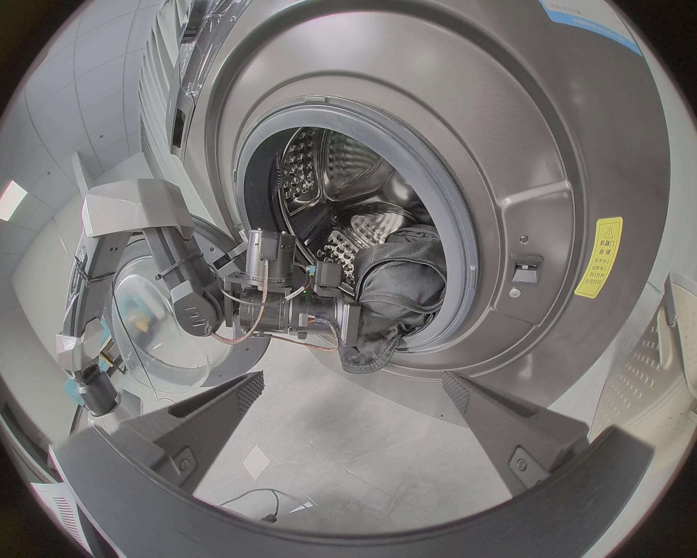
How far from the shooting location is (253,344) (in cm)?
38.5

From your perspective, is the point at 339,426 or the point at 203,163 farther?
the point at 339,426

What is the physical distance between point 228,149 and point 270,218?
0.130 metres

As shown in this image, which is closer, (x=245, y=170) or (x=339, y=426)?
(x=245, y=170)

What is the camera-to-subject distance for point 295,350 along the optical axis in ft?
2.586

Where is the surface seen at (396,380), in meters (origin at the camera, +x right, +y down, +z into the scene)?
(0.093, 0.196, 0.332)

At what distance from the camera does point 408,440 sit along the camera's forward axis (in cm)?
36.9

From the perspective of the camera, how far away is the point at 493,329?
0.140 m

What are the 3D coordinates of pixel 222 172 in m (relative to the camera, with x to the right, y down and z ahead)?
(-0.189, -0.158, 0.226)

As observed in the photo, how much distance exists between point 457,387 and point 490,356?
0.419 feet

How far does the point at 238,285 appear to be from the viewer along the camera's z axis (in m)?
0.190

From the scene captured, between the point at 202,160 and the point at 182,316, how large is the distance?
24.2 centimetres

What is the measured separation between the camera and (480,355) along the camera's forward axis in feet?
0.551

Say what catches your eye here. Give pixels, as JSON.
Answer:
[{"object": "garment", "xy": [398, 284]}]

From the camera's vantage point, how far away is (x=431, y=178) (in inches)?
3.89

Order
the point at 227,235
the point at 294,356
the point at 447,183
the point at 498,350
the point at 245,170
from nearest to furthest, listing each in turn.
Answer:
the point at 447,183
the point at 498,350
the point at 245,170
the point at 227,235
the point at 294,356

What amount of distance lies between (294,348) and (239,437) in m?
0.434

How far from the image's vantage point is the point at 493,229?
98 mm
